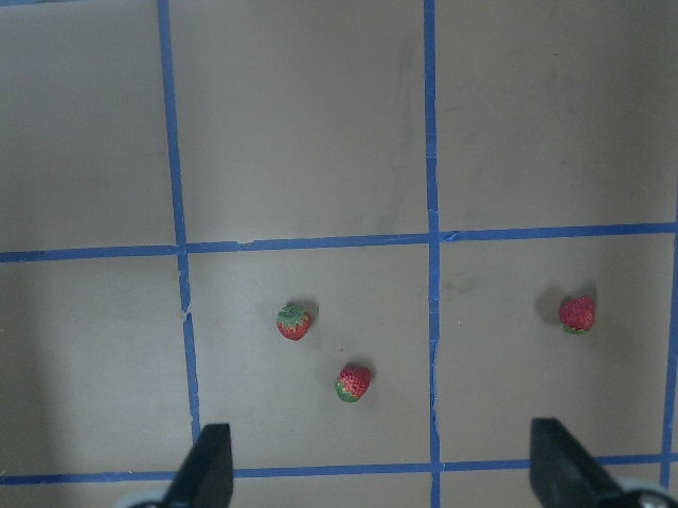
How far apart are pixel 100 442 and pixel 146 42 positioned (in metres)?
0.400

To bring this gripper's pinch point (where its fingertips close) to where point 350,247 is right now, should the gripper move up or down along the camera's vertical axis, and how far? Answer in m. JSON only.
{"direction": "up", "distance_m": 0.066}

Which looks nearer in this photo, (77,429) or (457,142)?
(457,142)

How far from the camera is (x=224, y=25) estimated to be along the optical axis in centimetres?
44.5

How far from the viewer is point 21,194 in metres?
0.469

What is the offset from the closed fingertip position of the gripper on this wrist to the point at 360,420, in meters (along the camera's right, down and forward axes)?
(0.008, 0.111, 0.342)

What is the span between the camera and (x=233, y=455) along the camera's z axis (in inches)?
20.07

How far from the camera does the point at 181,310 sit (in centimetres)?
48.5

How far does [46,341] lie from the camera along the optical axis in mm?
491

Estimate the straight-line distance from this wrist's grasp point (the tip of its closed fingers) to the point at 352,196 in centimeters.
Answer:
32.8

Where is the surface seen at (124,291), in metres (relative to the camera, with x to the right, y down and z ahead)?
(-0.212, 0.035, 0.482)

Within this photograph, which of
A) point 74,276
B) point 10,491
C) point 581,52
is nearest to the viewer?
point 581,52

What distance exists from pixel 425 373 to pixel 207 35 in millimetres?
383

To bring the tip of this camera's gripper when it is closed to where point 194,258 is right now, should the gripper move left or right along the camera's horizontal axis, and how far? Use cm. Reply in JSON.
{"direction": "left", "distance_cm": 15.4}

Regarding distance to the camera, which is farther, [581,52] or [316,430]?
[316,430]

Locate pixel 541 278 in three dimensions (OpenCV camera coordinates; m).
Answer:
(0.196, 0.023, 0.478)

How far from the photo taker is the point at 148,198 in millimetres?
469

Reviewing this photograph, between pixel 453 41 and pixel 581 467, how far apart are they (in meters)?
0.412

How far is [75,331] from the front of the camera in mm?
489

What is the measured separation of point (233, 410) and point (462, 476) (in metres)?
0.247

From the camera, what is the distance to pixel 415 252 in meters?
0.475

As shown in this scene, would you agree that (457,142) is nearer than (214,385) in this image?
Yes

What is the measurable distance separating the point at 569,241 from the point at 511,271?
0.202 feet

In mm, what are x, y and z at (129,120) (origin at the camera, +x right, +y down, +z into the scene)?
(-197, -127, 458)

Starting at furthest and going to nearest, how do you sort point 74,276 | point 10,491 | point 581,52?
point 10,491
point 74,276
point 581,52

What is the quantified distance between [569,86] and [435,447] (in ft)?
1.229

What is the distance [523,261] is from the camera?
0.476 metres
